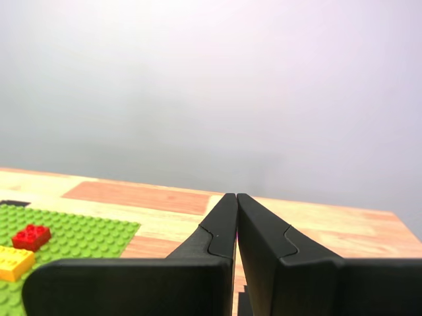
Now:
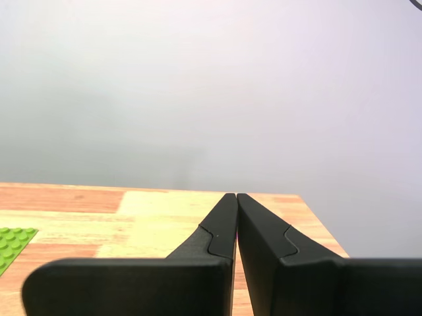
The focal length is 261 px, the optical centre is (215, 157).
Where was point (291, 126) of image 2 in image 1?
[380, 134]
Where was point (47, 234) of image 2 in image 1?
[148, 228]
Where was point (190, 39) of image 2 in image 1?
[272, 47]
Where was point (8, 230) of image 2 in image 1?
[119, 222]
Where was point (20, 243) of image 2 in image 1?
[128, 235]
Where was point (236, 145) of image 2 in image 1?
[316, 154]
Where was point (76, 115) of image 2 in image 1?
[163, 122]
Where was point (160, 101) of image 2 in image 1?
[240, 108]
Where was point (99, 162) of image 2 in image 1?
[181, 165]
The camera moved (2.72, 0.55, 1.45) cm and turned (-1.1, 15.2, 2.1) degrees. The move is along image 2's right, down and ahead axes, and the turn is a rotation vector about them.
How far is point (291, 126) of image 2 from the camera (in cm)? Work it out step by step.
In image 1: (380, 134)
Lens distortion: small
Corrected for the turn = (380, 134) rotated by (1.1, -15.2, -2.1) degrees = (295, 128)
Shift in x = 295 - 291 = 4 px, too small to triangulate
Depth by eye ≈ 105.8 cm
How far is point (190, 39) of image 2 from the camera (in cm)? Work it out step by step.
In image 1: (272, 47)
Lens distortion: small
Corrected for the turn = (272, 47) rotated by (1.1, -15.2, -2.1) degrees = (198, 43)
Shift in x = 198 - 190 = 8 px, too small to triangulate
Depth by eye ≈ 90.9 cm
